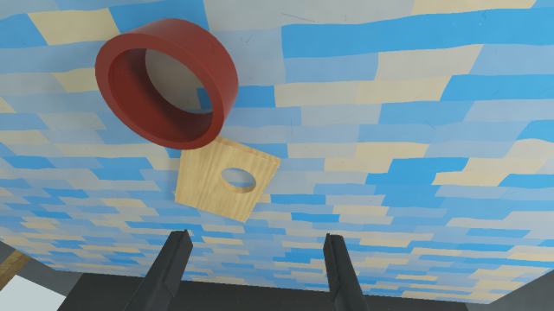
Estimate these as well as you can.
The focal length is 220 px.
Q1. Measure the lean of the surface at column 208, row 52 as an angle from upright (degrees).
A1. 0 deg.

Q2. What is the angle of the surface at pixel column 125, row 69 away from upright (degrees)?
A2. 0 deg.

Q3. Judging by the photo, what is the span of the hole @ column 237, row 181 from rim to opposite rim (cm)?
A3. 4.8 centimeters.

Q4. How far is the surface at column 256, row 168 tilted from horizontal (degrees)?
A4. 0 deg.

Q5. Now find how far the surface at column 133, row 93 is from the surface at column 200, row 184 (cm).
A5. 13.7 centimeters.

